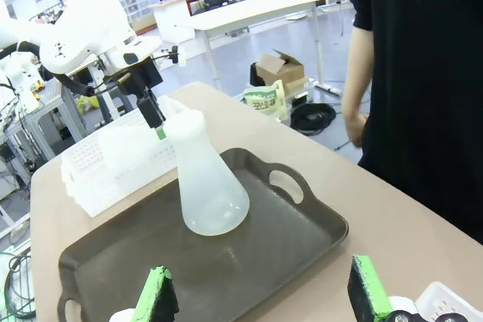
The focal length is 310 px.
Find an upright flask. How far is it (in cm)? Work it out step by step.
Pixel: (207, 190)
Opposite edges: (166, 120), (229, 231)
Span in pixels = √((229 − 166)² + (231 − 120)²) = 128 px
Real span ≈ 17.6 cm
Depth = focal length × real span / span in pixels = 310 × 17.6 / 128 = 42.6 cm
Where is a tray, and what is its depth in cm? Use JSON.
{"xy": [191, 272], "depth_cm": 42.1}
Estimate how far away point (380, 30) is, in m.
0.431
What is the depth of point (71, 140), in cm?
233.7
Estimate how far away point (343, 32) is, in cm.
364.0
